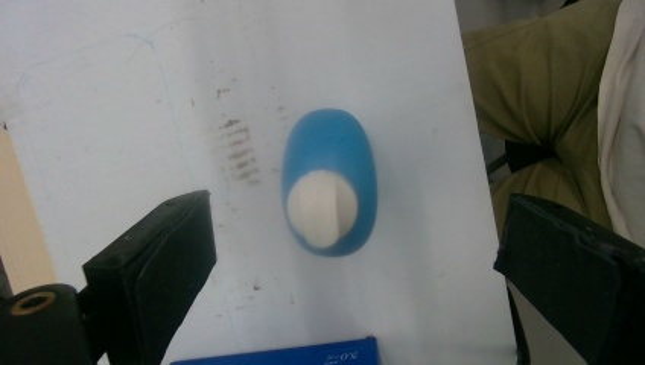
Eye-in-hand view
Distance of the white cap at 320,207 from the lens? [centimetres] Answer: about 14.3 centimetres
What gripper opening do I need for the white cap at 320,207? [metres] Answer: about 0.032 metres
